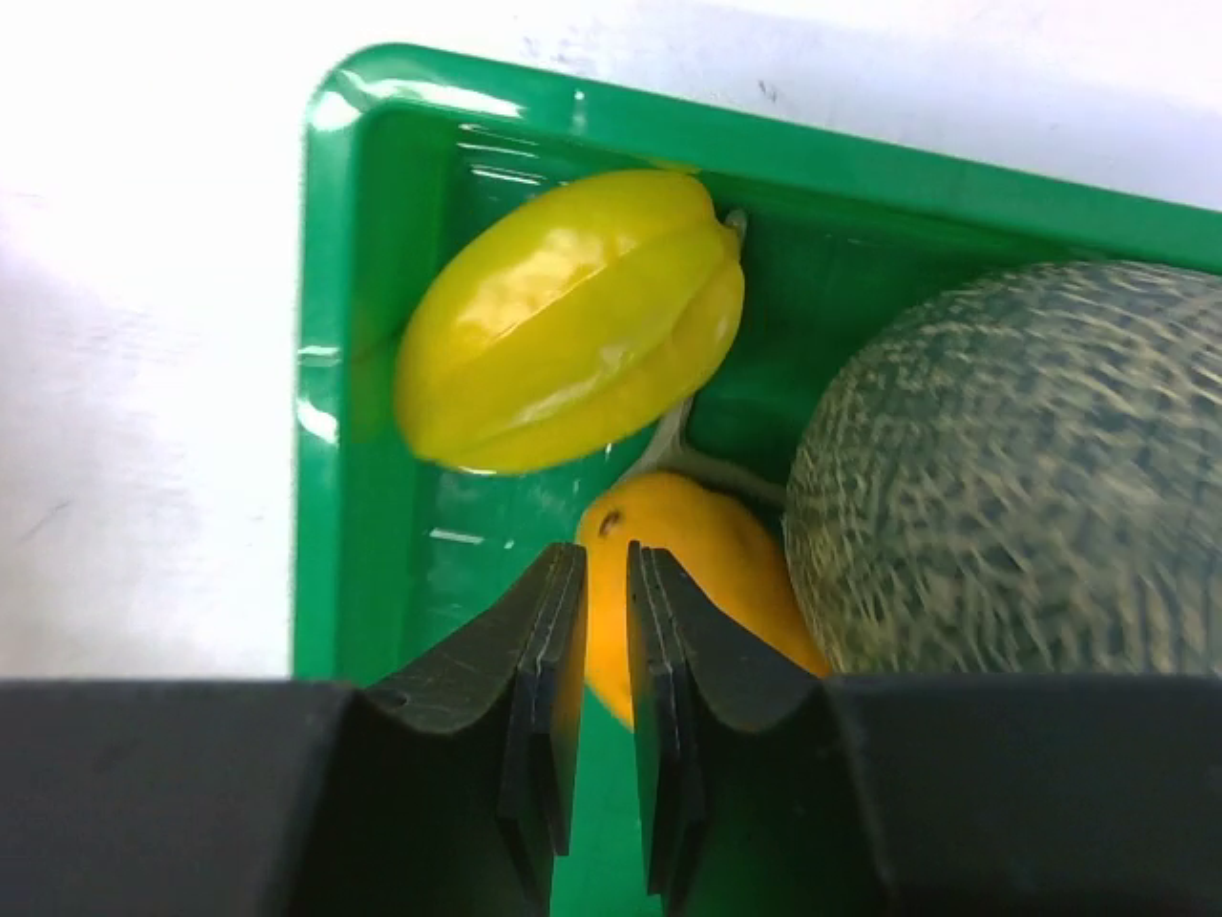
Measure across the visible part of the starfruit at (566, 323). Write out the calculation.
Real size ≈ 5.9 cm
Edge pixels: (504, 218), (632, 433)
Size in the image = √((632 - 504)² + (433 - 218)²) = 250 px
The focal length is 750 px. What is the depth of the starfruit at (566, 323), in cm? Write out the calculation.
Depth = focal length · real size / size in the image = 750 · 5.9 / 250 = 17.7 cm
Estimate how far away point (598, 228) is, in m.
0.165
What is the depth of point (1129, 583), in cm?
11.5
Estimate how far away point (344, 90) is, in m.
0.144
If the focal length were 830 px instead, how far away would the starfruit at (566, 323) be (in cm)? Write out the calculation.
Depth = focal length · real size / size in the image = 830 · 5.9 / 250 = 19.6 cm
